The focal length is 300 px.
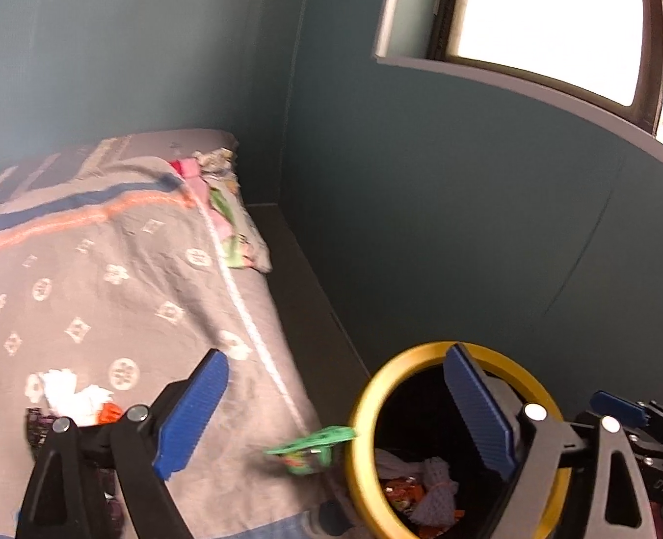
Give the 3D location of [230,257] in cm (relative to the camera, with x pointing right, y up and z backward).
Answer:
(-17.6, 2.1, -50.7)

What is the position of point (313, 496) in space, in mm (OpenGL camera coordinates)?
(-18, -224, -236)

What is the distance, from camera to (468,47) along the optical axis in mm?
585

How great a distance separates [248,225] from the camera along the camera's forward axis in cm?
63.6

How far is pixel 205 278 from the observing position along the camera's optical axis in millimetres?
434

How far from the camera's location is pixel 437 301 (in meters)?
0.606

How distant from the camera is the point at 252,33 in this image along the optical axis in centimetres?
109.3

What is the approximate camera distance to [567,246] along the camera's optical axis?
326mm

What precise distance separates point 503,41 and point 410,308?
0.718 metres

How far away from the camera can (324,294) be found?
1.188 metres

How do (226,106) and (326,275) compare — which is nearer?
(326,275)

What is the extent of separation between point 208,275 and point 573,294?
1.787 ft

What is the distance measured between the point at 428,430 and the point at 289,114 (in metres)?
1.485

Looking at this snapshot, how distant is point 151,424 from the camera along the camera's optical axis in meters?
0.067

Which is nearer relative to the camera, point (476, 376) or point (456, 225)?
point (476, 376)

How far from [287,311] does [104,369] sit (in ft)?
2.660

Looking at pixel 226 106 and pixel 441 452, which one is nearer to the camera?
pixel 441 452

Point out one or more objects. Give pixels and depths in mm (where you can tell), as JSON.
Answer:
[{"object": "white tissue", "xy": [71, 389]}, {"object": "grey patterned cover", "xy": [90, 289], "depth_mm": 373}, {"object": "blue-grey wall", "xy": [459, 206], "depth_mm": 520}, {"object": "green snack wrapper", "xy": [311, 449], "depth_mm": 225}]
